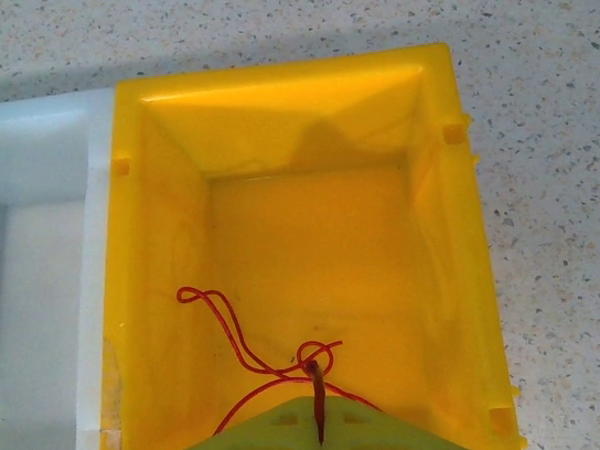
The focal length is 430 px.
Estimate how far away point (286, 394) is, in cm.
20.0
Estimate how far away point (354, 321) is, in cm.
20.3
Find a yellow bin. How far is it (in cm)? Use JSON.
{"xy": [306, 189], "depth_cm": 21.8}
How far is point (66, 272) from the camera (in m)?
0.228
